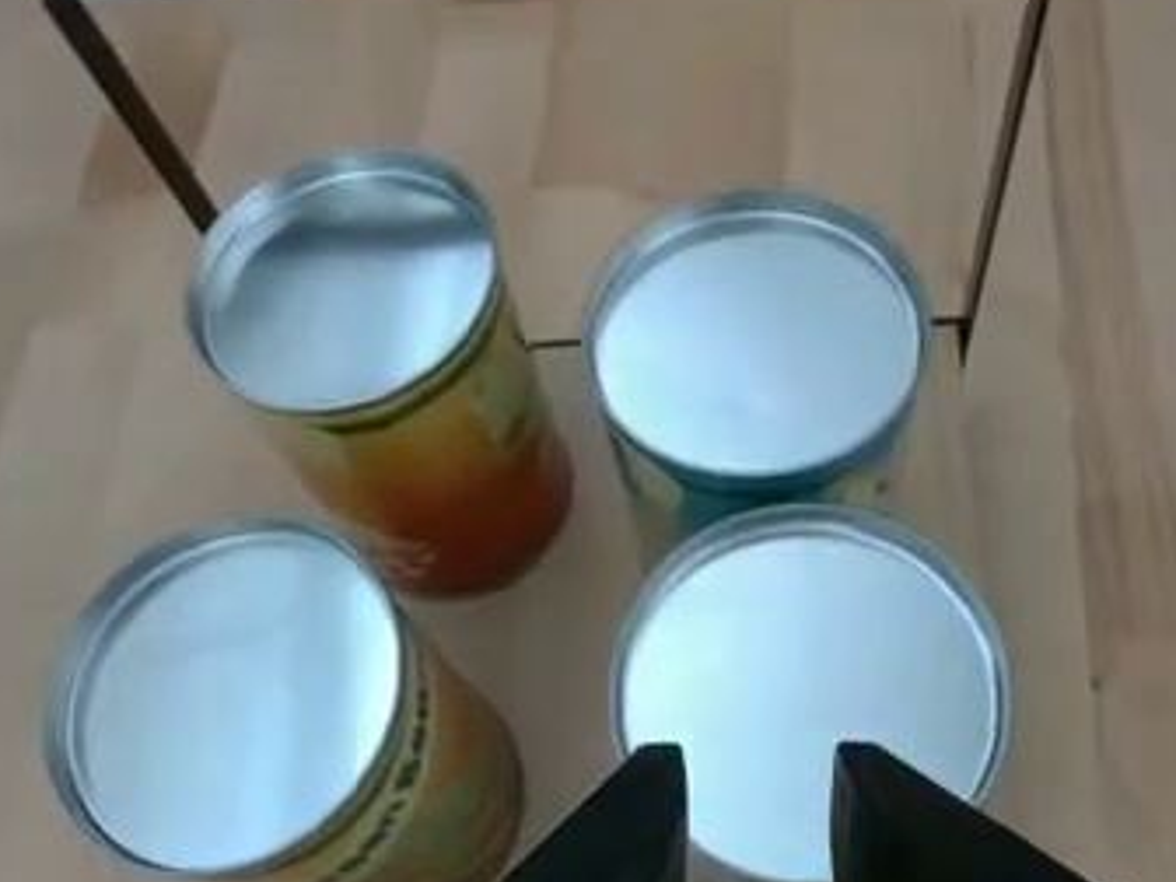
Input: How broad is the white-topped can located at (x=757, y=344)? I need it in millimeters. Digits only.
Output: 66
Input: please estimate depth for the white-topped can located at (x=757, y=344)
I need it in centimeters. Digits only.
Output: 22.3
